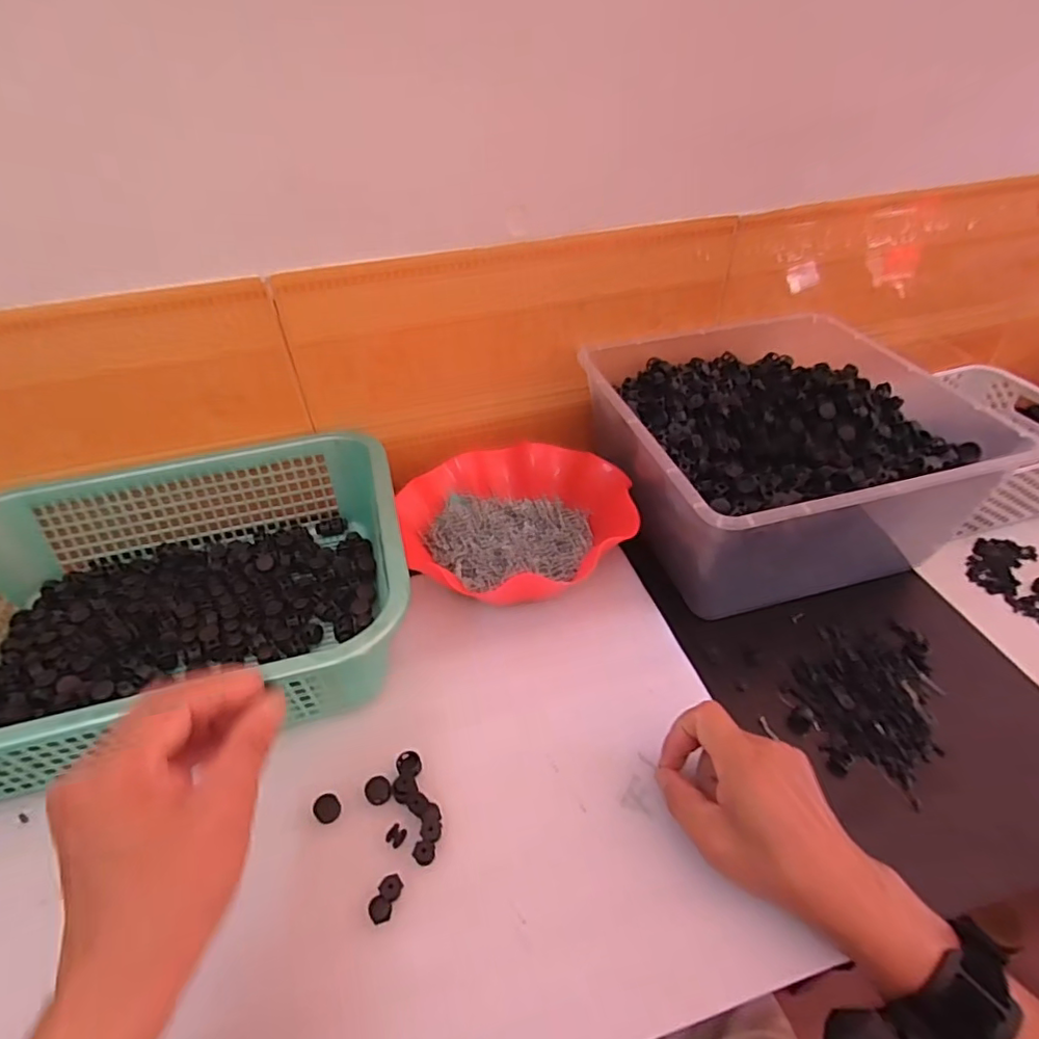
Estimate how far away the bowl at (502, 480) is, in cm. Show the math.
Edge pixels: (397, 520), (640, 520)
Physical size ≈ 23.0 cm
Apparent size = 640 − 397 = 243 px
Focal length ≈ 600 px
Distance = focal length × physical size / apparent size = 600 × 23.0 / 243 = 56.8 cm
